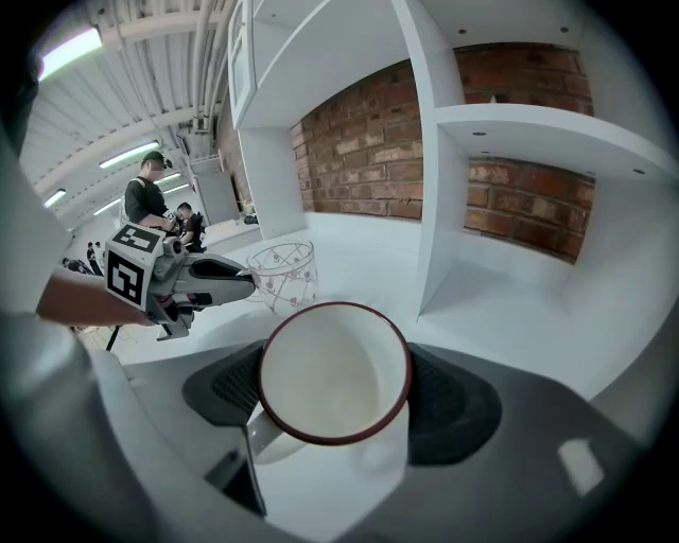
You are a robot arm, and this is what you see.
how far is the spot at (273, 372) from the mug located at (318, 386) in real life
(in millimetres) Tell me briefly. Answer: approx 25 mm
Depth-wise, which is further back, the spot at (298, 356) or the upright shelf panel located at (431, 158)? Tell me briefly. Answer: I'd go with the upright shelf panel located at (431, 158).
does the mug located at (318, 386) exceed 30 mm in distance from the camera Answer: yes
